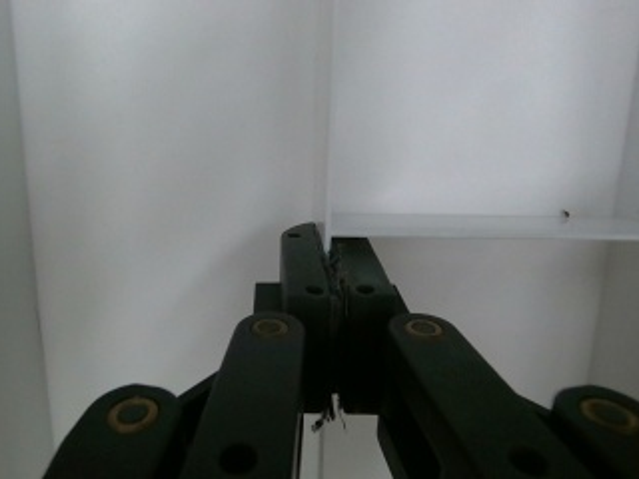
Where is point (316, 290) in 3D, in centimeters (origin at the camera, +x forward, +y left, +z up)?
(8.7, 0.1, -1.0)

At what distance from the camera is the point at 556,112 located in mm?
172

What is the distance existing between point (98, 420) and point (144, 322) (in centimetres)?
12.5

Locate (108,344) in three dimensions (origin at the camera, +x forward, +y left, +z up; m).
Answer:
(0.171, 0.087, -0.043)

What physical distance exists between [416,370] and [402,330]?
0.036ft

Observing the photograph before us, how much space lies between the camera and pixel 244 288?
6.73 inches

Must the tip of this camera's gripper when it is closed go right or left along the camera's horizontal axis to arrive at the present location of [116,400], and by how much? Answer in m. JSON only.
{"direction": "left", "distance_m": 0.028}

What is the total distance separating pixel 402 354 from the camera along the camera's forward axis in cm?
7.0

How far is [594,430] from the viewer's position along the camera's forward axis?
57 mm

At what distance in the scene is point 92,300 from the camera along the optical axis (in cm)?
16.8

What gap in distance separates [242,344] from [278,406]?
15 millimetres

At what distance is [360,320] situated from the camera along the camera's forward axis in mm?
83

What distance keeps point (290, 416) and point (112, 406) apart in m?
0.02

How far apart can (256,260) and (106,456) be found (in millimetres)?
123

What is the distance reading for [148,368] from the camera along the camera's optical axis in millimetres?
173

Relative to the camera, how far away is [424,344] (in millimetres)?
73

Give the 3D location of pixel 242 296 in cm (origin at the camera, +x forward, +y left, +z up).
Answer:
(17.1, 3.1, -2.3)

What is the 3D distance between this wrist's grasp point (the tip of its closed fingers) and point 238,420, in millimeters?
63

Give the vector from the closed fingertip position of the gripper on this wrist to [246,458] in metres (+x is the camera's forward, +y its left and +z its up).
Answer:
(-0.064, 0.008, -0.018)

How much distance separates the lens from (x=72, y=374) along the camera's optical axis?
171mm
